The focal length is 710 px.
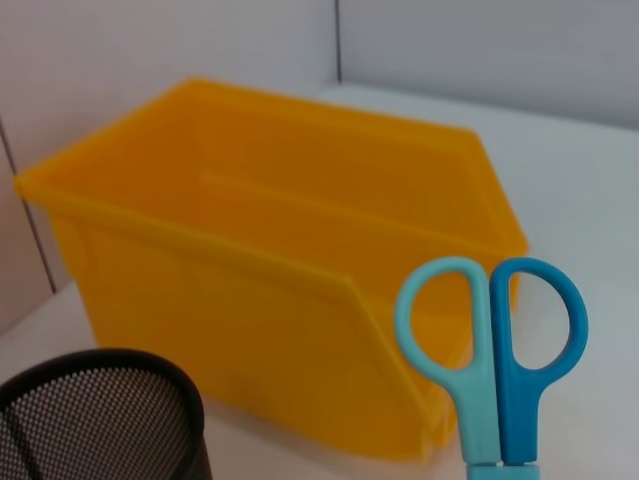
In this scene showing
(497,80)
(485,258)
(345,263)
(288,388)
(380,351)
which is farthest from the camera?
(497,80)

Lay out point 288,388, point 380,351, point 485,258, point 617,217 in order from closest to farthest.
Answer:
point 380,351, point 288,388, point 485,258, point 617,217

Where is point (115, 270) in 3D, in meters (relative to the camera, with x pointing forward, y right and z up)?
(0.348, -0.099, -0.015)

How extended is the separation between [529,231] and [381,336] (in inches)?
10.24

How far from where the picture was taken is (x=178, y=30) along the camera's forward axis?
0.51 metres

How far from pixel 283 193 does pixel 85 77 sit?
5.64 inches

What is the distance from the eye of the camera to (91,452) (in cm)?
27.8

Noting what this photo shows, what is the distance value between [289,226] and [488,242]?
0.12 metres

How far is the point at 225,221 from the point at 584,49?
363 millimetres

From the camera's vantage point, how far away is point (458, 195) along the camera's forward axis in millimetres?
376

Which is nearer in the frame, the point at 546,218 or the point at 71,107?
the point at 71,107

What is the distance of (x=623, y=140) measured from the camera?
0.60 m

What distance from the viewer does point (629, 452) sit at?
34.0cm

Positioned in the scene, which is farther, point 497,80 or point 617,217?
point 497,80

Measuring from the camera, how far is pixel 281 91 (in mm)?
651

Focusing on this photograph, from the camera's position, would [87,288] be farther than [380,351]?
Yes

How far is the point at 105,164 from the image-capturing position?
384 millimetres

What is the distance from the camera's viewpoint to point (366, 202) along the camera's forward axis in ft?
1.33

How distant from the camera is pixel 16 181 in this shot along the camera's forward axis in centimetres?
33.9

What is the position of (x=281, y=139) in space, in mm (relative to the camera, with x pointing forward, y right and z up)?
(413, -22, 59)

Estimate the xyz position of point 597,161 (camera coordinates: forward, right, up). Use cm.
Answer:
(57.2, 22.3, 6.3)

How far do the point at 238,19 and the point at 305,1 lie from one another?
0.346 ft

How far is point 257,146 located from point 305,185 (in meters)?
0.04
